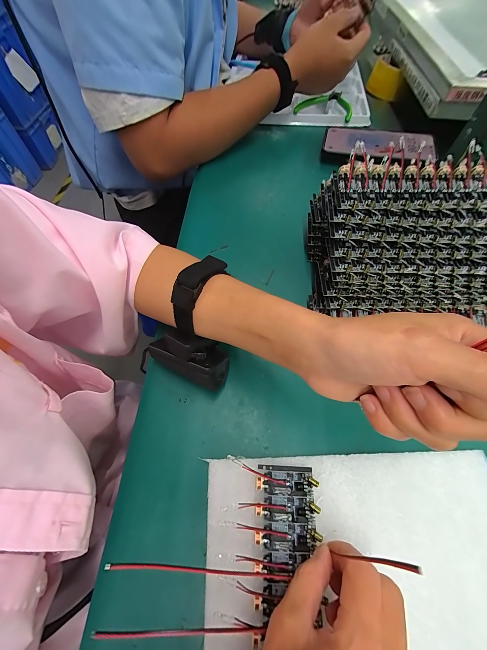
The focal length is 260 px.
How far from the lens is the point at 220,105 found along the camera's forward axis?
0.39m

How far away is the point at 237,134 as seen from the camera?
0.44 meters

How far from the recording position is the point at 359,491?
19.2 cm

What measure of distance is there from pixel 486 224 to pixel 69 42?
483mm

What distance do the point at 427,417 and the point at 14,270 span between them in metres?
0.25

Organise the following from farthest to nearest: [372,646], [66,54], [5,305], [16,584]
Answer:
[66,54]
[5,305]
[16,584]
[372,646]

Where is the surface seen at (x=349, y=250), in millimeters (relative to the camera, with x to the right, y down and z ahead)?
(98, -69, 236)

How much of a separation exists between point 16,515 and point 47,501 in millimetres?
15

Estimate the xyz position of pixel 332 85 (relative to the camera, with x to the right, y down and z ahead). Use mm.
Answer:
(163, -439, 468)

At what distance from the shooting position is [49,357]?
0.682 feet

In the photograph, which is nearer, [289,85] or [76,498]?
[76,498]

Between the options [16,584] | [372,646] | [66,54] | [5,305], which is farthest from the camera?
[66,54]

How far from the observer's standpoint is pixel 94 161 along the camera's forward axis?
0.46 m

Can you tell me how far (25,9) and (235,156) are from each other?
33.5 centimetres

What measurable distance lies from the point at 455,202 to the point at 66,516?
1.280ft

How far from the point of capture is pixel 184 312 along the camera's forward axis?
0.20 m

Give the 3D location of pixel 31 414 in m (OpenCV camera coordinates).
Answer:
(-0.132, 0.056, 0.159)

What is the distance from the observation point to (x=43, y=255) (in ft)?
0.56

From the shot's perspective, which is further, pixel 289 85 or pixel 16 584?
pixel 289 85

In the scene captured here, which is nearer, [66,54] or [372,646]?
[372,646]

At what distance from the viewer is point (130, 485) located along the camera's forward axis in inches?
8.14

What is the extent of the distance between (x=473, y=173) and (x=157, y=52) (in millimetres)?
366

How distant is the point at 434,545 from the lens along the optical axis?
0.18m
